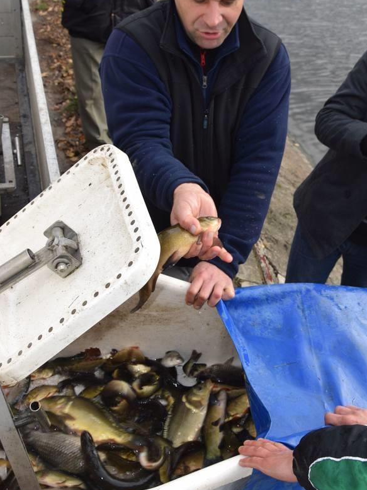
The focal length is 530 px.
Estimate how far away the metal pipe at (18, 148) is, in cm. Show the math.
Edges: (16, 135), (19, 166)
True size: about 26.5 cm
Size in pixels = sqrt((19 - 16)^2 + (166 - 135)^2) = 31 px
Distance from the camera = focal length * true size / size in pixels = 530 * 26.5 / 31 = 453.1 cm
